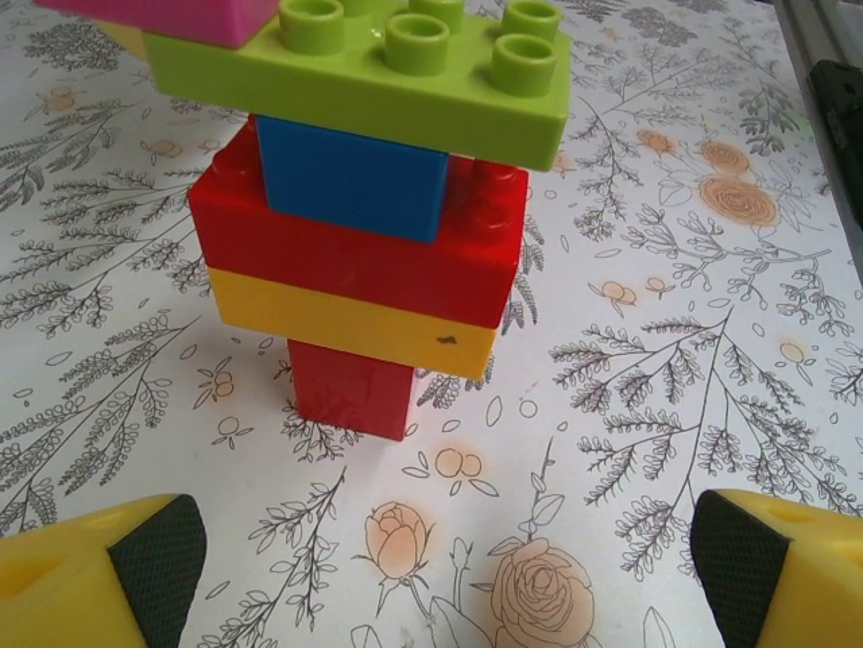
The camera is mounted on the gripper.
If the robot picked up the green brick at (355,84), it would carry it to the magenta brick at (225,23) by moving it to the left in the frame.
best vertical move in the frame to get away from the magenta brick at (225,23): down
